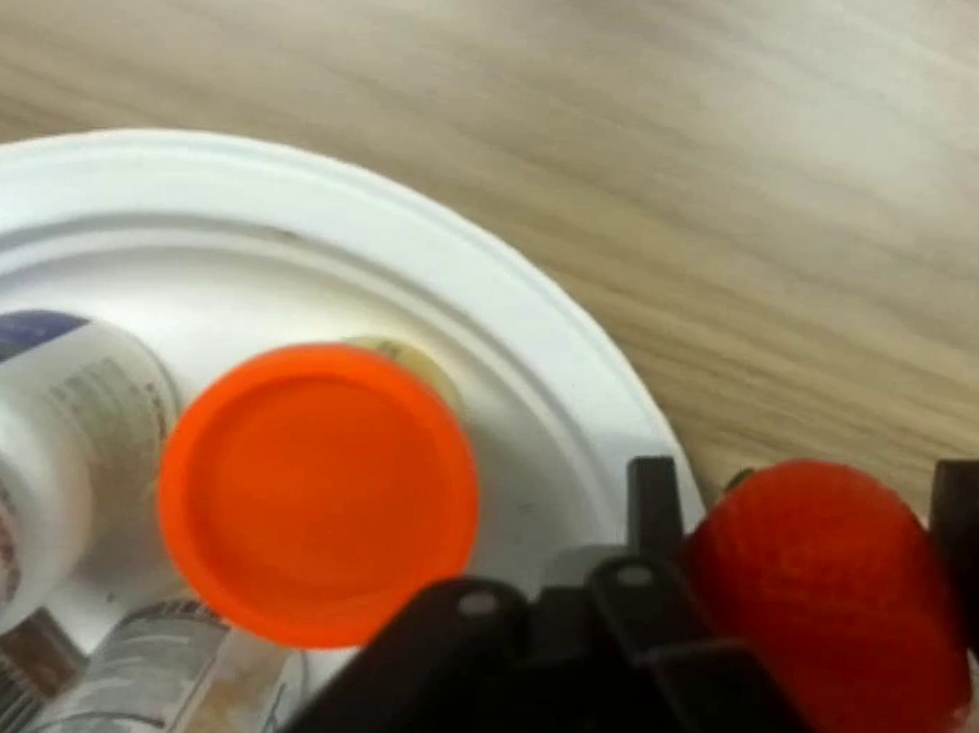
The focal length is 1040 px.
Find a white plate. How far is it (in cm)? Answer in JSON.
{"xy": [225, 243], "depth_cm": 19.7}
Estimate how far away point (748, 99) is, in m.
0.219
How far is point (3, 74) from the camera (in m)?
0.203
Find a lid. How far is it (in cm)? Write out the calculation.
Pixel: (318, 490)
Opposite edges: (188, 583), (443, 403)
Apparent size = sqrt((443 - 188)^2 + (583 - 403)^2) = 312 px
Real size: about 5.0 cm
Distance = focal length * real size / apparent size = 1040 * 5.0 / 312 = 16.7 cm
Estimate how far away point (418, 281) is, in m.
0.197
